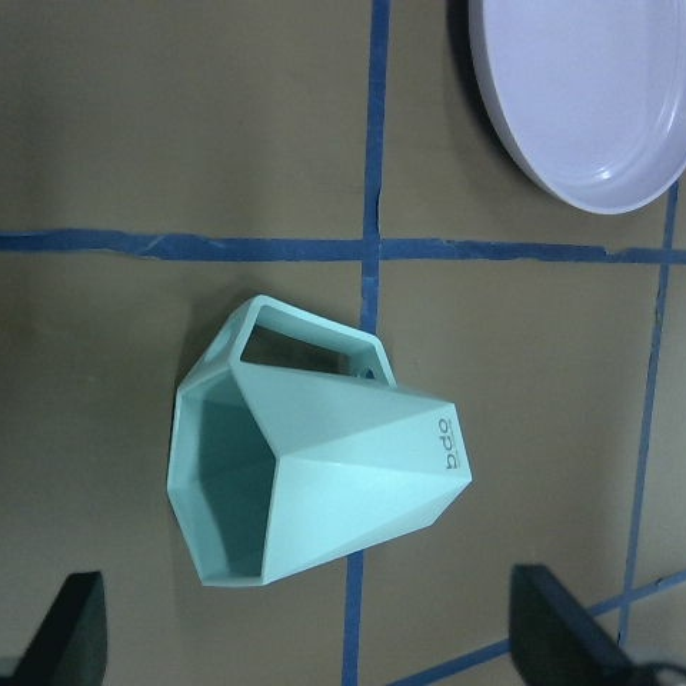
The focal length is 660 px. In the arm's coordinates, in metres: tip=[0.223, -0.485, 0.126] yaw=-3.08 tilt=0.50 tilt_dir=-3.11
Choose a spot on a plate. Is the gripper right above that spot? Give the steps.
Plate: pixel (593, 85)
Going straight down, the gripper lands at: (138, 455)
Error right in the image ≈ 0.266 m
Error up in the image ≈ 0.171 m
Image right, in the arm's axes = (cos(yaw), sin(yaw)) = (cos(-3.08), sin(-3.08)) = (-0.998, -0.062)
Image up, in the arm's axes = (-sin(yaw), cos(yaw)) = (0.062, -0.998)
Move = error right · image right + error up · image up = 0.266 · (-0.998, -0.062) + 0.171 · (0.062, -0.998) = (-0.255, -0.187) m
Target = tip + move = (0.223, -0.485) + (-0.255, -0.187) = (-0.032, -0.672) m
Length of the move = √((-0.255)² + (-0.187)²) = 0.316 m
Lined up (within 0.02 m)? 0.316 ≥ 0.02, so no
